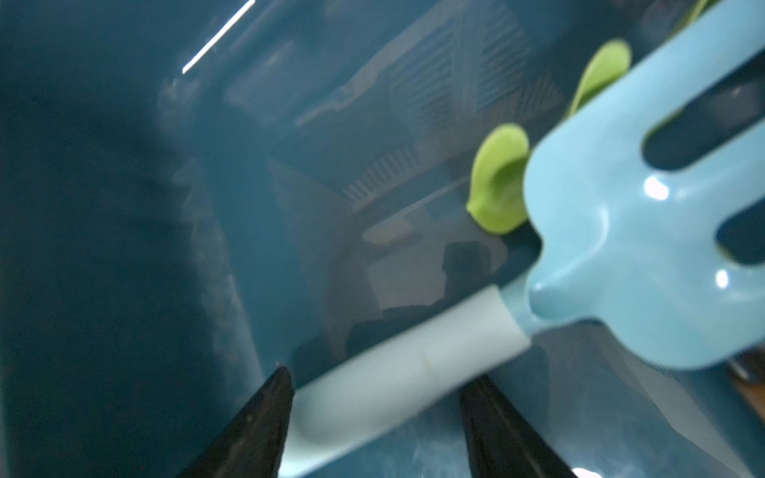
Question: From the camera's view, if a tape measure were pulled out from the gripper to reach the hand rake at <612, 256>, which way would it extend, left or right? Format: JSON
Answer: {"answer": "right"}

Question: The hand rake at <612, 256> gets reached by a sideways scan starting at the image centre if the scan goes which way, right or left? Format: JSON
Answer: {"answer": "right"}

